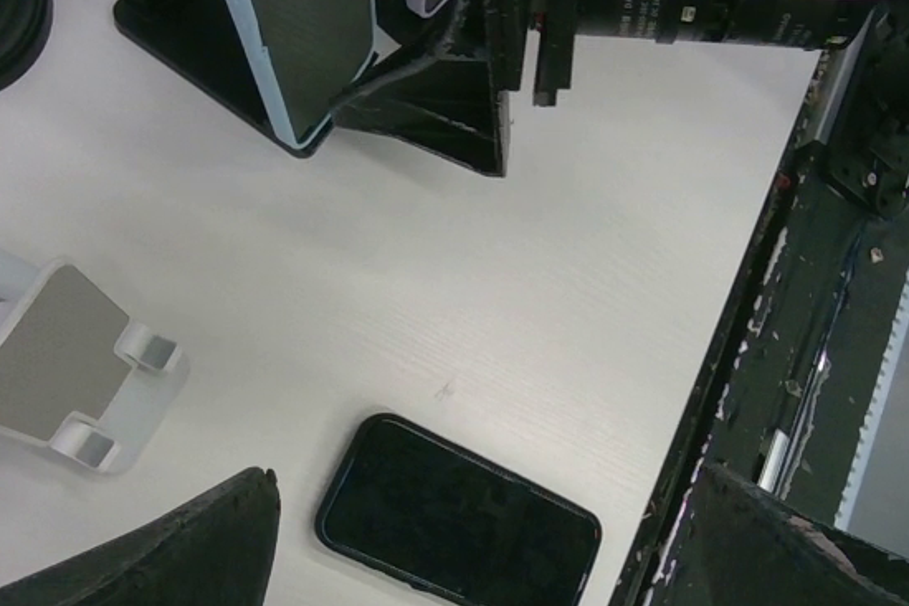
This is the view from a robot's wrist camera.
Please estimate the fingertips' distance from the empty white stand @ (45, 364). 20 centimetres
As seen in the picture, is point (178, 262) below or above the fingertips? above
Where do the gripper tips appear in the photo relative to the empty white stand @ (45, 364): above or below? below
